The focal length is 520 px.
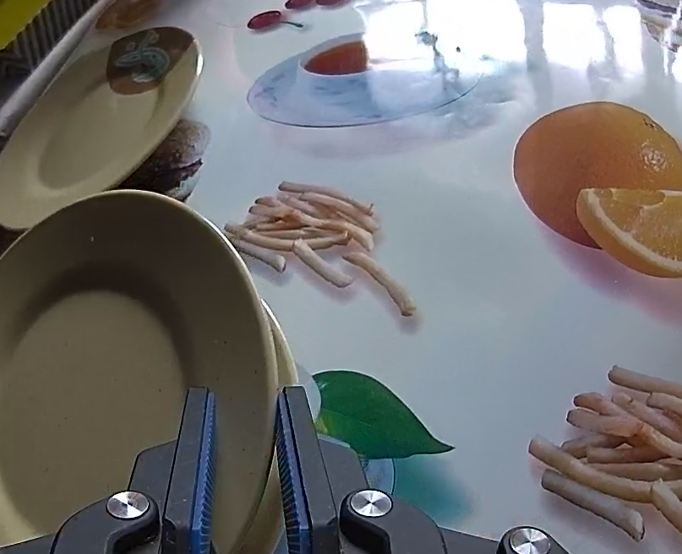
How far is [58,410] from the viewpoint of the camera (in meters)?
0.150

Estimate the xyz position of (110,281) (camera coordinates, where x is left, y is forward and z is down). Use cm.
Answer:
(7.6, 16.1, 0.2)

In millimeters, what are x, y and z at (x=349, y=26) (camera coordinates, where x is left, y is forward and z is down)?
(-9, 242, -126)

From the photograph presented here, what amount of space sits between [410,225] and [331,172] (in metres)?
0.041

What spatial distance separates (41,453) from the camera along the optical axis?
14.5cm

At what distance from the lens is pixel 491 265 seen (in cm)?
15.5

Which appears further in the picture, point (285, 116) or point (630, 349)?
point (285, 116)

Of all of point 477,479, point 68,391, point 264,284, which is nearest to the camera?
point 477,479

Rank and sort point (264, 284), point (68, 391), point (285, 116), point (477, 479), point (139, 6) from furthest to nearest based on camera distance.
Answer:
point (139, 6) > point (285, 116) > point (264, 284) > point (68, 391) > point (477, 479)

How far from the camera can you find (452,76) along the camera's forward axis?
202 millimetres

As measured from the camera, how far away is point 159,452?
0.096 meters

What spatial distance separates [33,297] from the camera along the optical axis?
0.167 m

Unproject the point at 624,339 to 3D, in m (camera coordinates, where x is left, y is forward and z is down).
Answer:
(-0.081, 0.131, 0.017)

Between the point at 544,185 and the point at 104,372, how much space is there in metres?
0.156

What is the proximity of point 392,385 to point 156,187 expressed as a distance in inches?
5.69

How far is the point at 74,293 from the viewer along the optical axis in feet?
0.541

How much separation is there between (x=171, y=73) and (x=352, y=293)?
0.539 feet

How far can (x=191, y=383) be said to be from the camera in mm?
135

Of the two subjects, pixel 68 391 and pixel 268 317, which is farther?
pixel 68 391

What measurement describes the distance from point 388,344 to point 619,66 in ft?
0.485

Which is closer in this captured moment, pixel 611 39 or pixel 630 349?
pixel 630 349

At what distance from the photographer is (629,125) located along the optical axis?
0.163 m

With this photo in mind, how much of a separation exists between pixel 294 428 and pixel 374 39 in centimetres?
19.4
